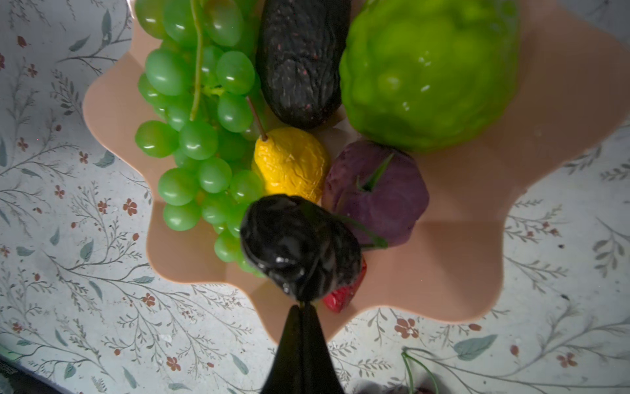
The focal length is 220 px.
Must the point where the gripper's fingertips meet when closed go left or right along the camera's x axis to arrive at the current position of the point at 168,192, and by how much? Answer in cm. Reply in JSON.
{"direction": "left", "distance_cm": 6.7}

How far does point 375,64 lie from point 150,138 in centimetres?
11.1

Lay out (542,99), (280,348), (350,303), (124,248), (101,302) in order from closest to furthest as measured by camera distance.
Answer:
(280,348)
(542,99)
(350,303)
(124,248)
(101,302)

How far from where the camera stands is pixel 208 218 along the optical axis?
4.90 inches

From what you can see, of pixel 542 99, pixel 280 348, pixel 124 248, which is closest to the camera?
pixel 280 348

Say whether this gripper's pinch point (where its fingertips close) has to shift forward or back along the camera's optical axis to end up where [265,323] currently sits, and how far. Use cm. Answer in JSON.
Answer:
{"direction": "forward", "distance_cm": 4.2}

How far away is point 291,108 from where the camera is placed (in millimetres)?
125

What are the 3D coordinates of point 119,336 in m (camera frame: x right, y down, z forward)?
(-0.215, 0.158, 0.257)

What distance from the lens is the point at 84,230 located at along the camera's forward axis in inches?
9.49

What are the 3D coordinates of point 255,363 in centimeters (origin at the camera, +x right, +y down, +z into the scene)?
(-4.8, 16.1, 22.1)

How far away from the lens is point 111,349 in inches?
10.37

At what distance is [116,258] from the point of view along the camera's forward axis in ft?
0.780

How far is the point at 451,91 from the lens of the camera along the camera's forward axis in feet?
0.246

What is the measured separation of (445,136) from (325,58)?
0.066 meters

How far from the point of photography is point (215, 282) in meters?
0.147

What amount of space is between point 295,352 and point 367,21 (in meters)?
0.113

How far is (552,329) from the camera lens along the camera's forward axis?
159 millimetres

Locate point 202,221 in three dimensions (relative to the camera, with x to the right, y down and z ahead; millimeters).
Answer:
(-72, 19, 157)

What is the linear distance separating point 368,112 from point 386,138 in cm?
1.5

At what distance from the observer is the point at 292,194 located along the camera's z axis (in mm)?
126

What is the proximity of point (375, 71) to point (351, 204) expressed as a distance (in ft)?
0.171

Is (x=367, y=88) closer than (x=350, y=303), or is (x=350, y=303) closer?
(x=367, y=88)

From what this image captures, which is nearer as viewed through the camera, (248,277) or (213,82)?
(213,82)

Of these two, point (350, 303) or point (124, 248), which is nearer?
point (350, 303)

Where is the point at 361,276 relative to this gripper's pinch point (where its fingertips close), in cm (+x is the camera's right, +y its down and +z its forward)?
(3.6, -0.2, 3.9)

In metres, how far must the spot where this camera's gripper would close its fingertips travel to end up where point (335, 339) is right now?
0.130

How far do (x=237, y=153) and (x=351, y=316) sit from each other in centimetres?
11.2
